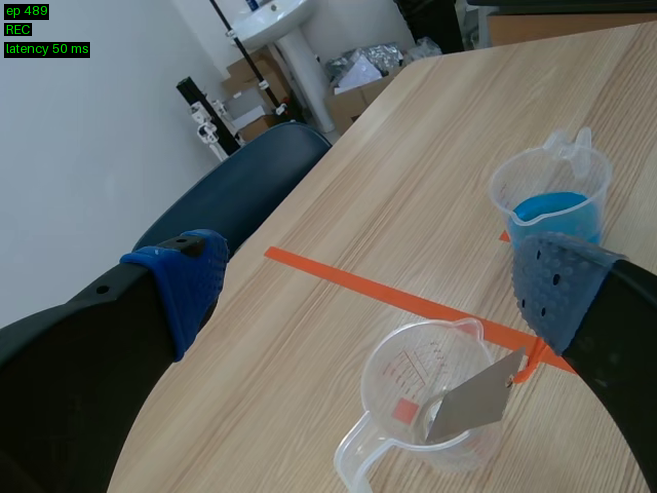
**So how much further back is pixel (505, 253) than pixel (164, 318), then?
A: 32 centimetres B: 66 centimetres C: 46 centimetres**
A: 32 centimetres

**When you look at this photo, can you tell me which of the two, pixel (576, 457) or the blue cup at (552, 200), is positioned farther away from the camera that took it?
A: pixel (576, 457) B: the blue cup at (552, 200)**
B: the blue cup at (552, 200)

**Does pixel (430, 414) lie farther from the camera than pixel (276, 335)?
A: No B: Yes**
A: No

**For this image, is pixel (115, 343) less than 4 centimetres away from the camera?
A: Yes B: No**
B: No

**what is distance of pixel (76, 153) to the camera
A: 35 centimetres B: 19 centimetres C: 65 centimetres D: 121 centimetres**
D: 121 centimetres

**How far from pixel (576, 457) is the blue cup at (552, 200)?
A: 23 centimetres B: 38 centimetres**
A: 23 centimetres

